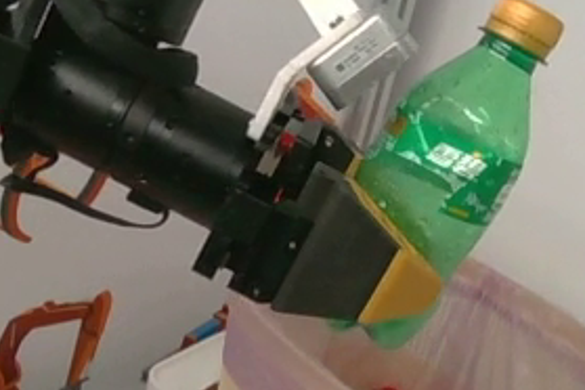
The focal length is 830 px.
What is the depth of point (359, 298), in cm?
34.4
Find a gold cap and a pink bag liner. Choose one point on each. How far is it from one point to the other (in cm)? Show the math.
Gold cap: pixel (525, 26), depth ≈ 34.1 cm
Pink bag liner: pixel (523, 357), depth ≈ 66.1 cm
Difference in the image plane ≈ 22.3 cm
Depth difference = 66.1 - 34.1 = 32.0 cm
Straight-line distance = √(difference in the image plane² + depth difference²) = √(22.3² + 32.0²) = 39.0 cm
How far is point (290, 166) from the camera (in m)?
0.352
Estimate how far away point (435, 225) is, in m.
0.348
